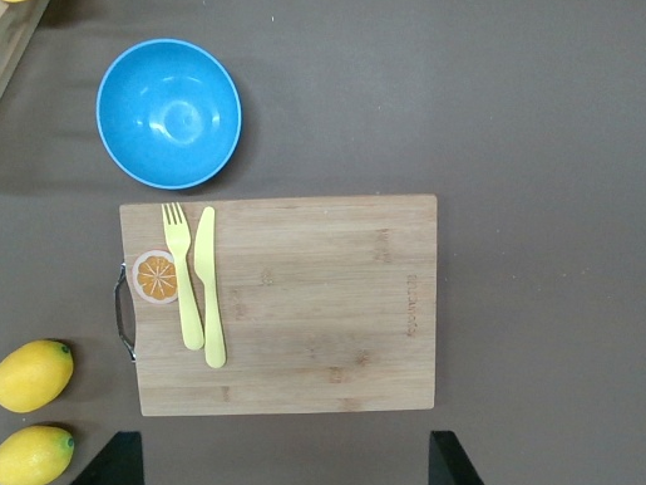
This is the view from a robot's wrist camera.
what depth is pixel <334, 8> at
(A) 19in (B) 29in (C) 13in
A
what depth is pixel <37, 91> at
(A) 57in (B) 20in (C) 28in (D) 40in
B
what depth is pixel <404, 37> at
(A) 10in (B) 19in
B
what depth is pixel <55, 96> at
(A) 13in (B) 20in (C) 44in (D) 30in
B
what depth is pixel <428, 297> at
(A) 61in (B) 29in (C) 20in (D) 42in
C
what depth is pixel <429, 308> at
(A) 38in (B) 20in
B
